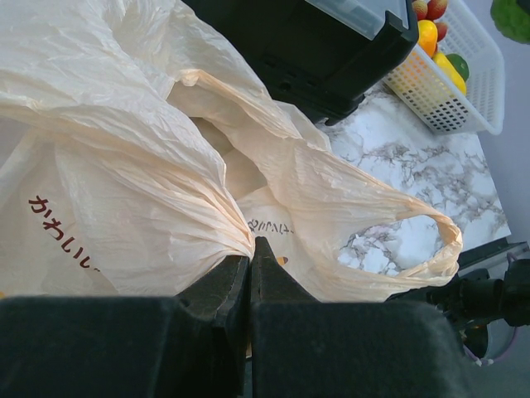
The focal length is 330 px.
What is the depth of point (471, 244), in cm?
63.6
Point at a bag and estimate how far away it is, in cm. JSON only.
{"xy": [118, 198], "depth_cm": 13.3}
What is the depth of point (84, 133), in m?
0.125
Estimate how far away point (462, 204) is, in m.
0.655
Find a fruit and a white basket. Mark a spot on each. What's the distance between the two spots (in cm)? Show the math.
Fruit: at (457, 61), depth ≈ 66.7 cm
White basket: at (418, 82), depth ≈ 55.8 cm
Gap in the image plane ≈ 15.8 cm
Depth gap = 66.7 - 55.8 = 10.9 cm
Distance = √(gap in the image plane² + depth gap²) = √(15.8² + 10.9²) = 19.2 cm
